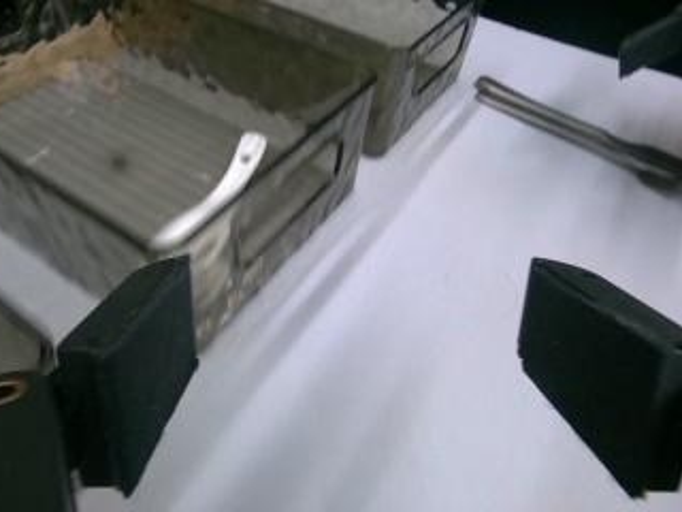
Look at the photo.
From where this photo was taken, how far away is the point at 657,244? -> 29.4 centimetres
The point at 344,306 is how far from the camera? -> 23.5 centimetres
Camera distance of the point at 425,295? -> 24.6 centimetres
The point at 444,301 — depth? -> 24.5 centimetres
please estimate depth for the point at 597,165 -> 34.0 centimetres
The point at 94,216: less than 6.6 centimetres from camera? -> no
